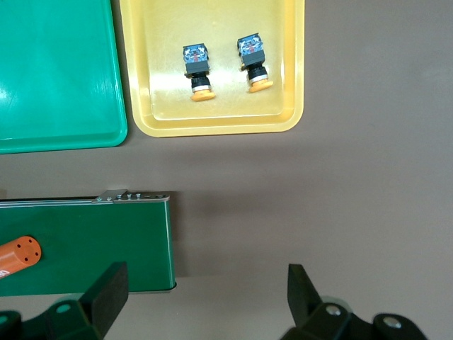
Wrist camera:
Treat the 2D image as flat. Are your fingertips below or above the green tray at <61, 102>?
below
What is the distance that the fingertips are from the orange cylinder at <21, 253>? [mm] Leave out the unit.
386
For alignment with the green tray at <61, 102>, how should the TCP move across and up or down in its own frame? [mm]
left 258; up 139
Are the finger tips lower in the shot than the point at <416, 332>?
no
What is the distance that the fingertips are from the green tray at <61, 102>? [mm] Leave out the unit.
418
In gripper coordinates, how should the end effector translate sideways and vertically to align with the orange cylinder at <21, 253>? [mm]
left 294; down 90
